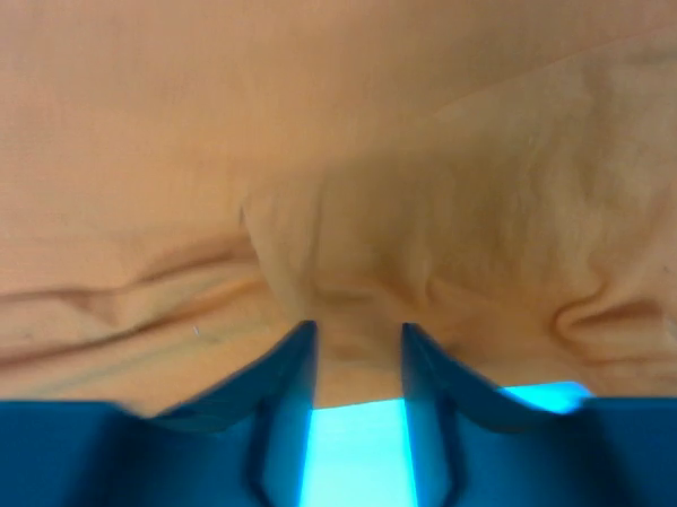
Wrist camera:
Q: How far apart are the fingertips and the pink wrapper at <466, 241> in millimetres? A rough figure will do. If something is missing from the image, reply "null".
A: null
